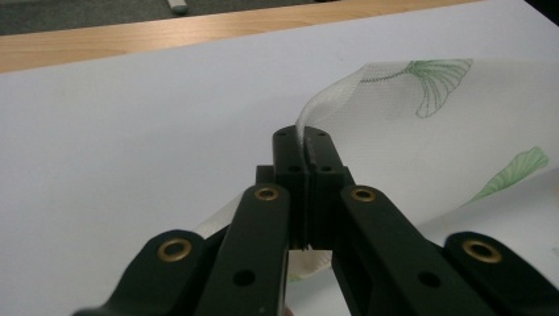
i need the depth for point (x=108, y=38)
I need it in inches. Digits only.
9.8
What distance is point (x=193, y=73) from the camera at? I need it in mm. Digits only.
231
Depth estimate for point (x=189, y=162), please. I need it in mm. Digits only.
188
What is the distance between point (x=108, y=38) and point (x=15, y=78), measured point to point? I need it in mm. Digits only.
82
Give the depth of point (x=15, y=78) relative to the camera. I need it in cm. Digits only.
19.1
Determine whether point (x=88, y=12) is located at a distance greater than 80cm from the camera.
yes
